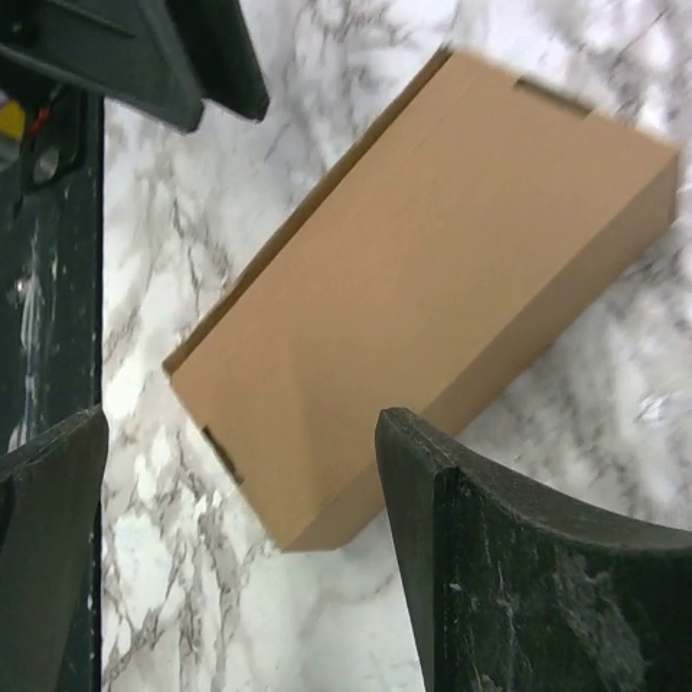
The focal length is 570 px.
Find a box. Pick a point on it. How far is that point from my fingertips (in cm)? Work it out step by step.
Where the fingertips would meet: at (240, 418), depth ≈ 14.9 cm
Box: at (492, 202), depth ≈ 19.2 cm
Forward = object depth − fingertip depth = 19.2 − 14.9 = 4.3 cm
Right of the fingertips ≈ 8.3 cm
Down from the fingertips ≈ -6.8 cm
Total distance = √(forward² + right² + down²) = √(4.3² + 8.3² + (-6.8)²) = 11.6 cm
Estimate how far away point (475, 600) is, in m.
0.085
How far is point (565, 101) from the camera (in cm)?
18.7
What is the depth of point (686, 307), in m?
0.198
